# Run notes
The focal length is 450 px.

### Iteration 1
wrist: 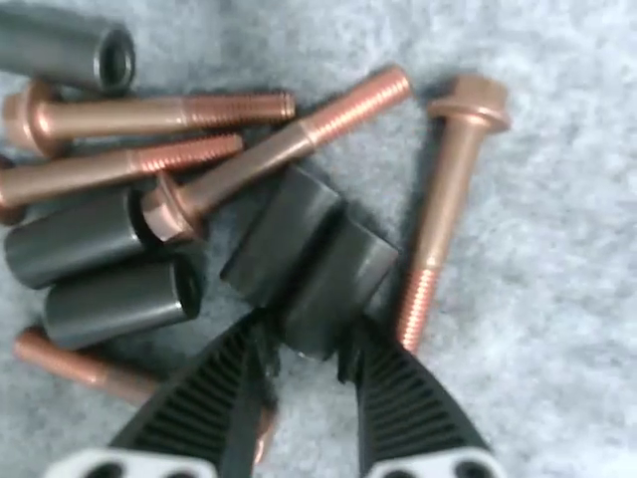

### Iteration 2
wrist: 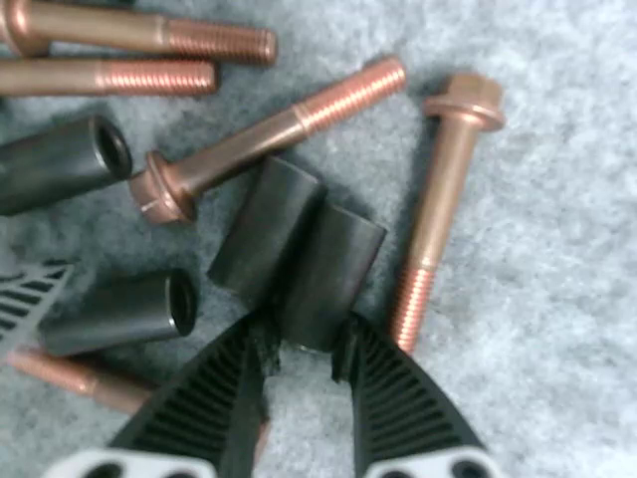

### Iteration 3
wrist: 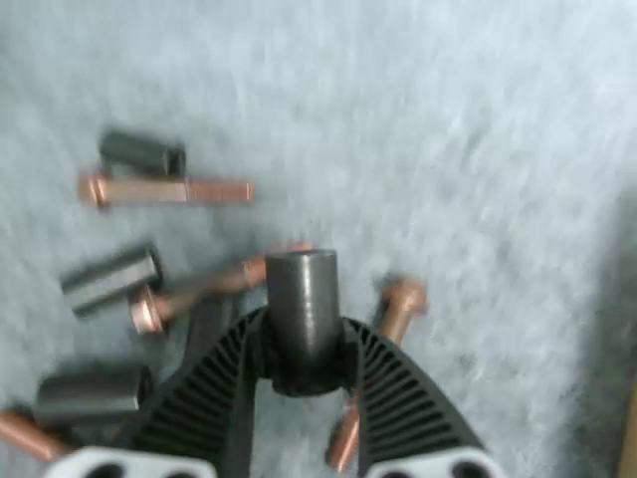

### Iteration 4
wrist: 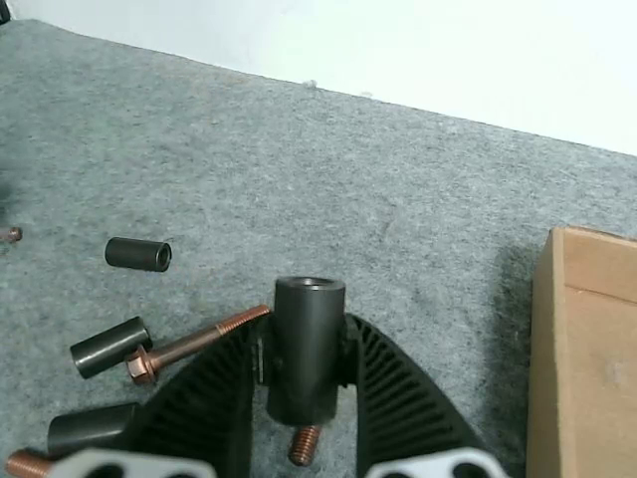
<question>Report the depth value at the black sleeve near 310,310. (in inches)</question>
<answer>4.7</answer>
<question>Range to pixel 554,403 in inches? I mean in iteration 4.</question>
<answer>6.7</answer>
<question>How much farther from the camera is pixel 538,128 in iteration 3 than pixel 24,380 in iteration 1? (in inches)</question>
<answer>4.2</answer>
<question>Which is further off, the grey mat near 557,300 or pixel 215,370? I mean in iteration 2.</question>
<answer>grey mat near 557,300</answer>
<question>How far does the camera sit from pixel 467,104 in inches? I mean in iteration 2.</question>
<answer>4.4</answer>
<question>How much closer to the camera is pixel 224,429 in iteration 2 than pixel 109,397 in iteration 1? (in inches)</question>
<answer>1.7</answer>
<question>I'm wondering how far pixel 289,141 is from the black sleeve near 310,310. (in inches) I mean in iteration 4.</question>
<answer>11.1</answer>
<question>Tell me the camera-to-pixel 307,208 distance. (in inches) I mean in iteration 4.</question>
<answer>12.4</answer>
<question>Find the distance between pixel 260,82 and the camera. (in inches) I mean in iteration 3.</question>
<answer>9.2</answer>
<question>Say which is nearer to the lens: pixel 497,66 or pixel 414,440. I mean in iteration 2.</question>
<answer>pixel 414,440</answer>
